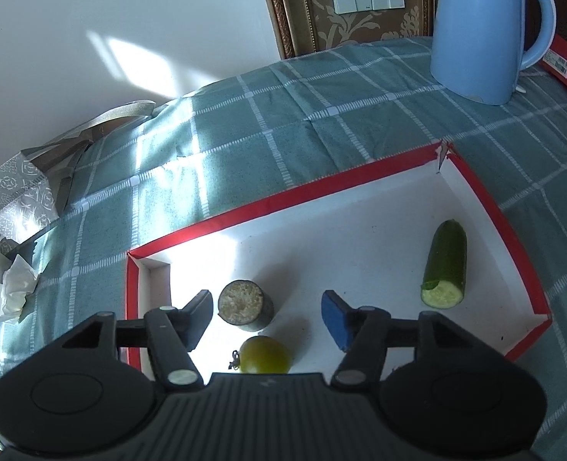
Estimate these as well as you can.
Does the green tomato at pixel 264,355 appear deeper in the image than the surface at 478,52? (Y/N) N
Less than 110 millimeters between the lens and the eggplant stub at pixel 245,305? (Y/N) N
At what distance from the camera does the surface at 402,258 appear in millimetres? A rough figure will do. Tell me briefly. It's roughly 219 millimeters from the lens.
What distance separates the red-rimmed white tray at pixel 315,191 from the camera in millimetres? A rough figure will do. Tell me briefly. The camera is 240 millimeters from the red-rimmed white tray at pixel 315,191.
Would the surface at 281,267 be more than 600 millimeters from the camera in this shot? (Y/N) N
